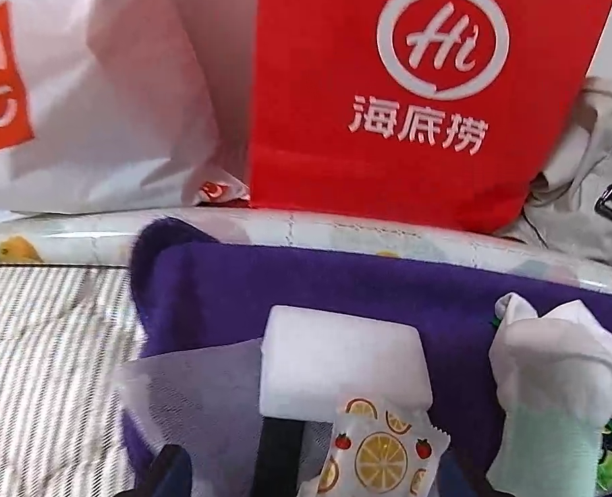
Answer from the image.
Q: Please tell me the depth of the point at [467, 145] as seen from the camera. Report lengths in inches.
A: About 11.0 in.
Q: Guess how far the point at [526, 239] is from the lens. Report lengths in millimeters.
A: About 359 mm.
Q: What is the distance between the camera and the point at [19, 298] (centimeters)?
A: About 23.6 cm.
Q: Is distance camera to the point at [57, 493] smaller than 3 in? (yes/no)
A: No.
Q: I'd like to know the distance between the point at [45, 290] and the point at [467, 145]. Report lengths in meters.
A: About 0.310 m.
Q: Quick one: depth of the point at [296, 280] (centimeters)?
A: About 23.7 cm.
